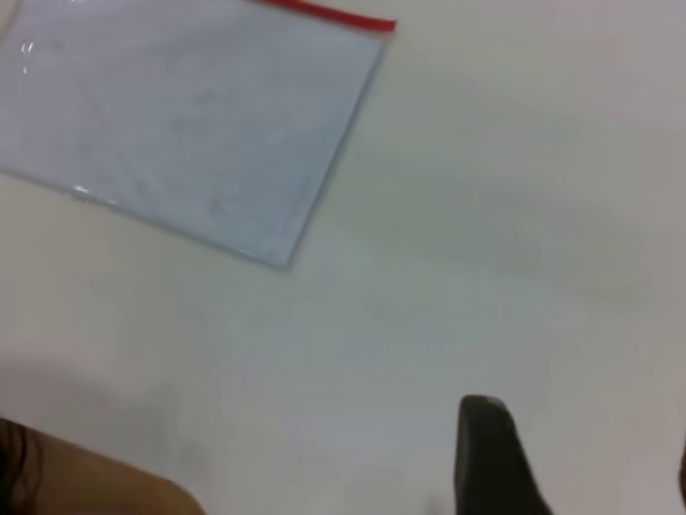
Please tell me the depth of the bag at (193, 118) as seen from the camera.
21.0 inches
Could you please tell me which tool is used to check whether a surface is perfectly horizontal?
A spirit level
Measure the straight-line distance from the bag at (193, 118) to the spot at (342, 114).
4.8 inches
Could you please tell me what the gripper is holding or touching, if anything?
Nothing that can be seen
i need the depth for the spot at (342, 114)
20.9 inches
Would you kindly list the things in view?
Clear bag with red edge, pale surface, dark gripper finger, brownish rounded object
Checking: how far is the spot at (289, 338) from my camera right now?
18.5 inches
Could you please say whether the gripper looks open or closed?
The gripper appears to be open, with a wide gap beside the dark finger.
